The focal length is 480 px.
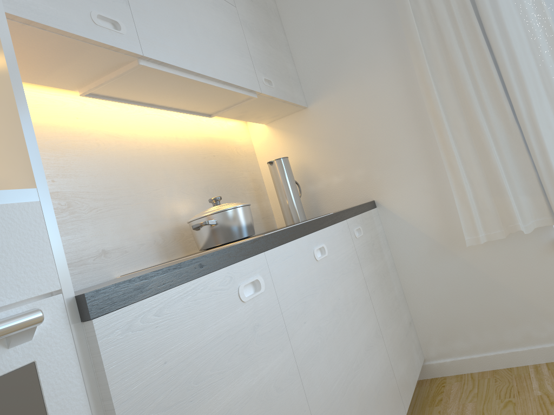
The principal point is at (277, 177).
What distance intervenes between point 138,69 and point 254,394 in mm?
982

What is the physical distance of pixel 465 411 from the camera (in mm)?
2004

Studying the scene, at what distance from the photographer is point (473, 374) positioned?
7.69ft

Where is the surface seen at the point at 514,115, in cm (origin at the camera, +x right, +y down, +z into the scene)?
(110, -28, 222)

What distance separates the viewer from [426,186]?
8.00ft

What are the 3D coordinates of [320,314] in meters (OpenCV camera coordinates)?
(0.13, 0.42, 1.46)

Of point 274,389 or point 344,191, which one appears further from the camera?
point 344,191

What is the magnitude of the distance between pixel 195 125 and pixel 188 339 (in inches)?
60.7

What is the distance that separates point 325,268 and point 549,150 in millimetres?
1214

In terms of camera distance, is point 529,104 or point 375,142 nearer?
point 529,104

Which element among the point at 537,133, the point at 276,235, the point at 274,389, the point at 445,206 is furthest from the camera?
the point at 445,206

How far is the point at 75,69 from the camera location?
53.3 inches

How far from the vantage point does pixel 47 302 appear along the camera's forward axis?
0.68 m

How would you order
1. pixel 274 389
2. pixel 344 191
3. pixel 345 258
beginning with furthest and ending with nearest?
pixel 344 191 → pixel 345 258 → pixel 274 389

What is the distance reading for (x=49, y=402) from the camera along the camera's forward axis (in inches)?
24.9

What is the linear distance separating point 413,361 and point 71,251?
63.9 inches

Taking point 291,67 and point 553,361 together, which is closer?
point 553,361

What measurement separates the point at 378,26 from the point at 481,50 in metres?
0.54

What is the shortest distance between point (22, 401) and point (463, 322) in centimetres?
222

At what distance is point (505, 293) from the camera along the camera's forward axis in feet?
7.55

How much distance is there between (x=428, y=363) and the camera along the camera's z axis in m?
2.45

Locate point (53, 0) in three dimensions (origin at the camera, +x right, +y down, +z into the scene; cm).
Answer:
(-53, -42, 114)

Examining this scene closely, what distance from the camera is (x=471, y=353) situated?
93.3 inches
